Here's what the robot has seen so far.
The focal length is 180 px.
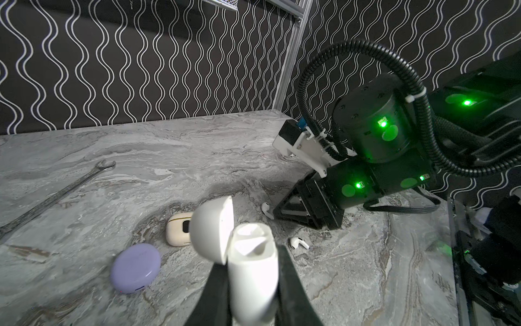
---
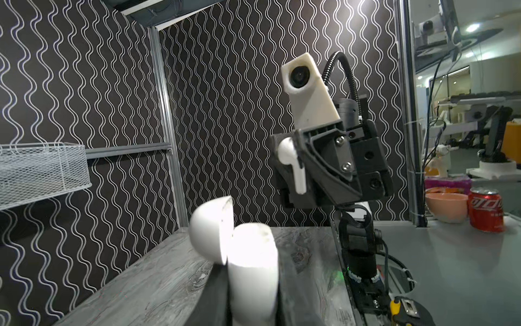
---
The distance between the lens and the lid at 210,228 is 2.8 inches.
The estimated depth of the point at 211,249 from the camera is 2.8 inches.
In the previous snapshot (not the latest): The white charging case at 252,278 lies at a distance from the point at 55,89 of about 22.7 inches.
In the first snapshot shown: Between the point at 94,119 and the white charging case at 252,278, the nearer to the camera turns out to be the white charging case at 252,278.
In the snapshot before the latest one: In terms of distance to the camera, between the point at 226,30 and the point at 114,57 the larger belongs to the point at 226,30.
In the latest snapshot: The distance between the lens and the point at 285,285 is 2.6 inches.
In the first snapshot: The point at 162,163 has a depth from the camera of 15.3 inches.
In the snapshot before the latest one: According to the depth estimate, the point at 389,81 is 6.8 inches from the camera.
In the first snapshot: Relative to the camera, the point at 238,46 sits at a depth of 26.5 inches.
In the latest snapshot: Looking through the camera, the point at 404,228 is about 25.2 inches away.
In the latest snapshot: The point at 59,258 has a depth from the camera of 20.3 inches.
